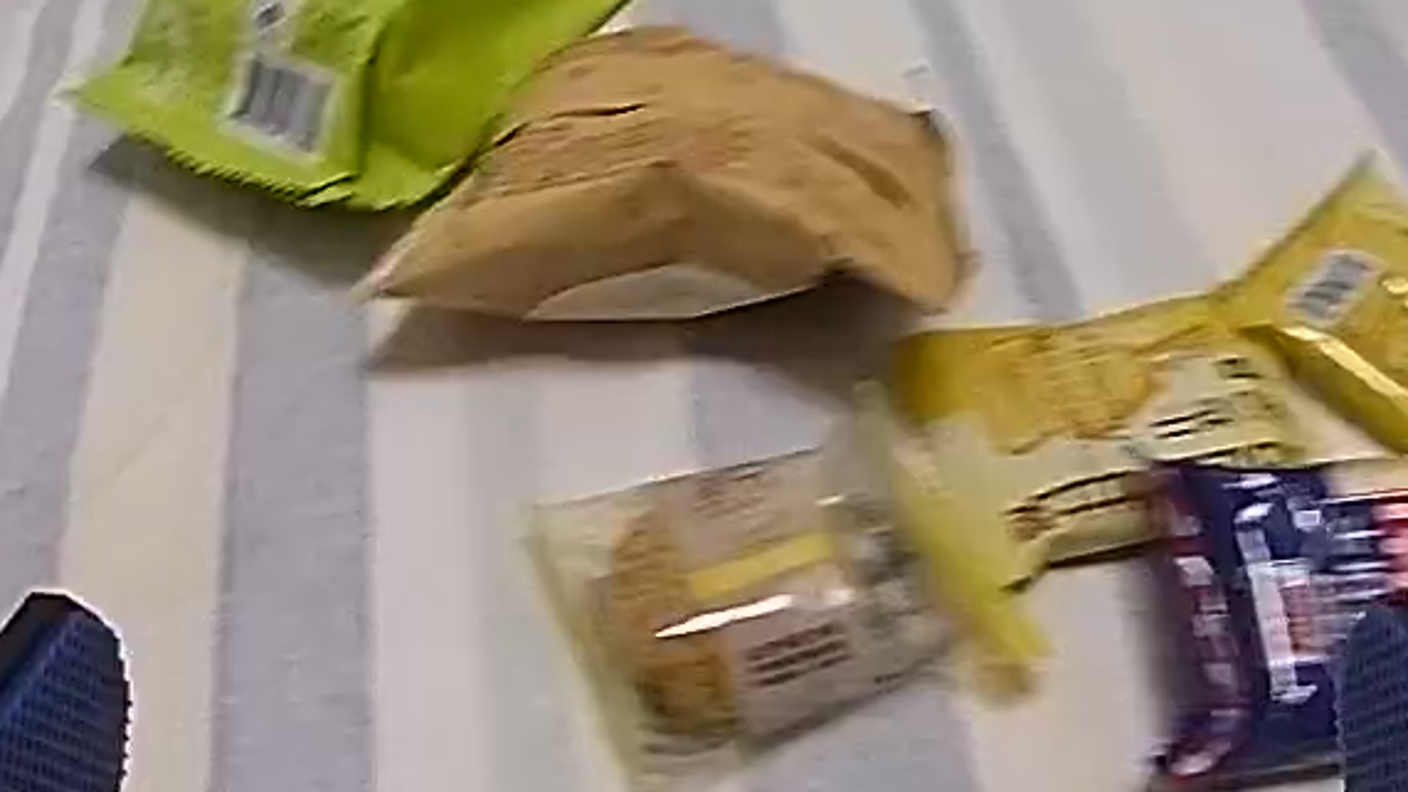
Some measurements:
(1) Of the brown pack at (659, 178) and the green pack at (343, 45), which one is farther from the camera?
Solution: the green pack
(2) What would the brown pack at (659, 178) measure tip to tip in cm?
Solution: about 8.4cm
